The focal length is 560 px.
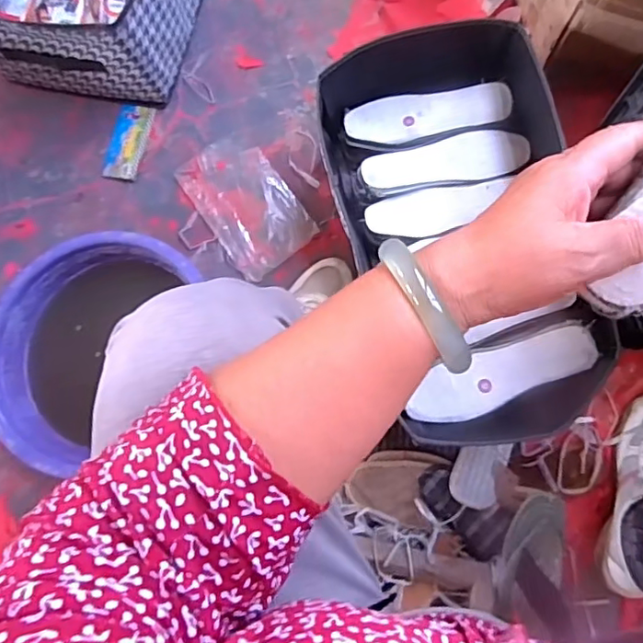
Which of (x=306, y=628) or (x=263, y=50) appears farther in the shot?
(x=263, y=50)

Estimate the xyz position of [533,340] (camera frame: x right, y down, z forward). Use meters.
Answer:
(0.251, 0.022, 0.640)

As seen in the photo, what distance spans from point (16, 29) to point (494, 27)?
2.108 feet

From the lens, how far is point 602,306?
28.3cm

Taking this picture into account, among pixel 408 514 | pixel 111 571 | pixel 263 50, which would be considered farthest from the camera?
pixel 263 50

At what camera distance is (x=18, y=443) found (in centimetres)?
74.3

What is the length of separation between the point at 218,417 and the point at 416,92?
2.061 ft

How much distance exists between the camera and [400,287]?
26.0 centimetres

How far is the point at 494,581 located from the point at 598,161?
616 millimetres

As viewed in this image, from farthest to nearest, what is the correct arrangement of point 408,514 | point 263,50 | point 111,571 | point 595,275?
point 263,50, point 408,514, point 111,571, point 595,275

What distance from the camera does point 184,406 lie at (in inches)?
11.20

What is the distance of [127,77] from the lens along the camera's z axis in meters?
0.82

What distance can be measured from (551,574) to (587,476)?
0.13 meters

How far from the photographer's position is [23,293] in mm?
784

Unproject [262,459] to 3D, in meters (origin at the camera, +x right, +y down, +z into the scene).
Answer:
(-0.024, 0.059, 0.265)

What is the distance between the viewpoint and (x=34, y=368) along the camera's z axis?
782 mm

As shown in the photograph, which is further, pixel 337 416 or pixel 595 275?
pixel 337 416

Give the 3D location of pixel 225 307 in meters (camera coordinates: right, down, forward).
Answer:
(-0.056, -0.010, 0.351)

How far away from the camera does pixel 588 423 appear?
730mm

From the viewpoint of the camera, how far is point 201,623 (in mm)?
262

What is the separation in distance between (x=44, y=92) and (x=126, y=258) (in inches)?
13.97

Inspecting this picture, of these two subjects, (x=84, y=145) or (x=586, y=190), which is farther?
(x=84, y=145)

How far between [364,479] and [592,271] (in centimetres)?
56.9
